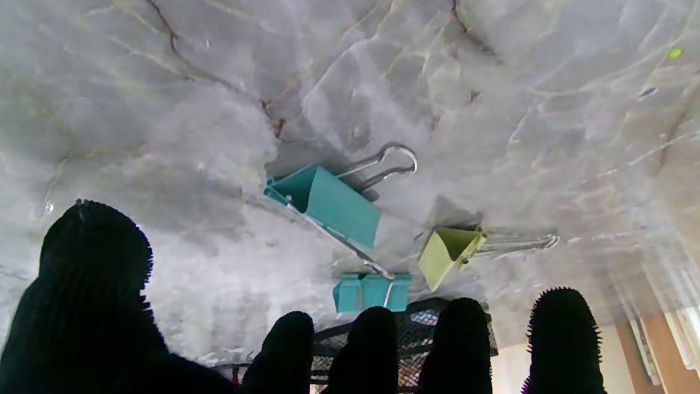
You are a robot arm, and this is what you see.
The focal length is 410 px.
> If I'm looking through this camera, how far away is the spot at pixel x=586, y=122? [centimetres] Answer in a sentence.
From the viewpoint of this photo, the spot at pixel x=586, y=122 is 15.6 centimeters away.
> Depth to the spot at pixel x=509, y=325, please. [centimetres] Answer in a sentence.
The spot at pixel x=509, y=325 has a depth from the camera of 46.4 centimeters.
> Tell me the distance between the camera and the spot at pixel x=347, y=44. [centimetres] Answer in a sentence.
The spot at pixel x=347, y=44 lies at roughly 11.7 centimeters from the camera.
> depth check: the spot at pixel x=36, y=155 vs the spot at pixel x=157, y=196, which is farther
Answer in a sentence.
Of the spot at pixel x=36, y=155 and the spot at pixel x=157, y=196, the one with the larger depth is the spot at pixel x=157, y=196.
